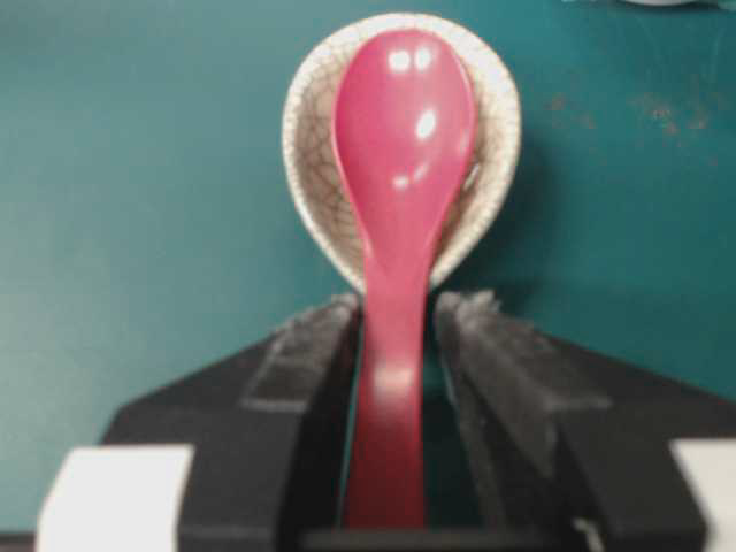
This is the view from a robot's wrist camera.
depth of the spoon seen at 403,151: 19.3 cm.
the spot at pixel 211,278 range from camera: 20.0 cm.
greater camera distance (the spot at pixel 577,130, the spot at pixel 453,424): The spot at pixel 577,130.
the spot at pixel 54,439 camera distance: 18.0 cm.
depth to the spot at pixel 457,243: 18.6 cm.
